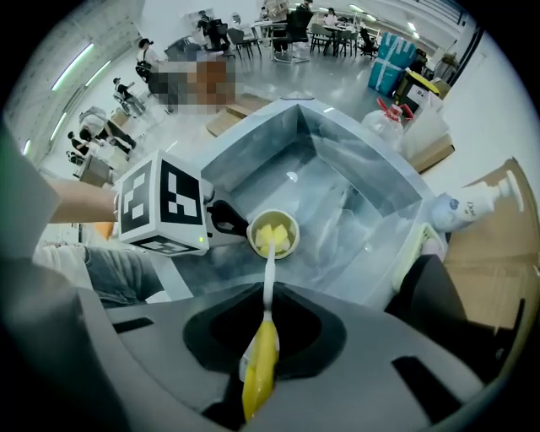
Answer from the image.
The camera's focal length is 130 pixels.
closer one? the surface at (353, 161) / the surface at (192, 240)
surface at (192, 240)
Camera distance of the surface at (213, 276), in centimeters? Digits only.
26.5
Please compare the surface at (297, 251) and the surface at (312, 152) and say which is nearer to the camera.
surface at (297, 251)
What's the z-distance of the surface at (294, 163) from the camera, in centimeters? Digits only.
32.7
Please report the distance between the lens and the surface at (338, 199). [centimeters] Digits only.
29.9
